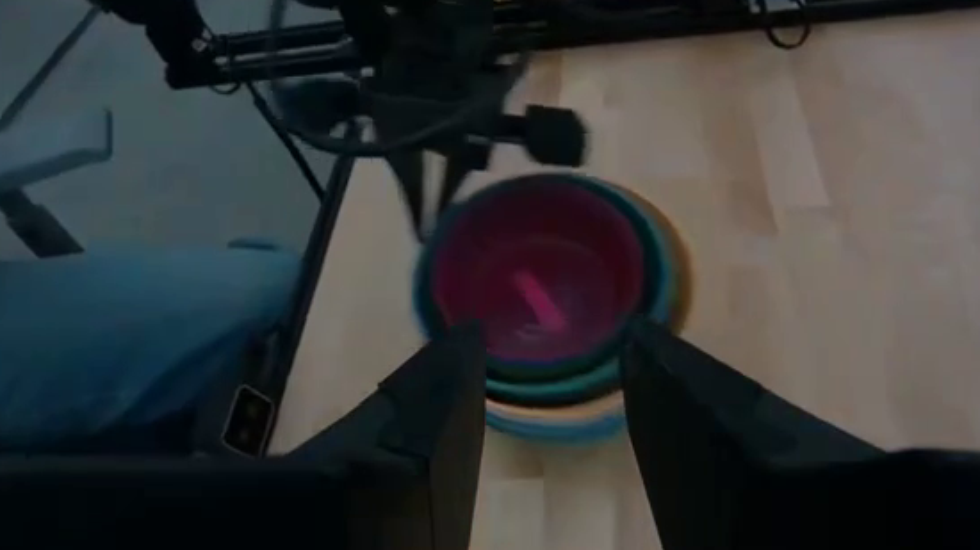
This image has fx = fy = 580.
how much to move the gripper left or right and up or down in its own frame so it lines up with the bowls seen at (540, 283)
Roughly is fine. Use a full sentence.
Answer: It's 2 cm right and 10 cm down in the gripper's frame.
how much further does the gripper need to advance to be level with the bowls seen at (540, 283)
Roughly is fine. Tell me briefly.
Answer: Around 24 cm forward.
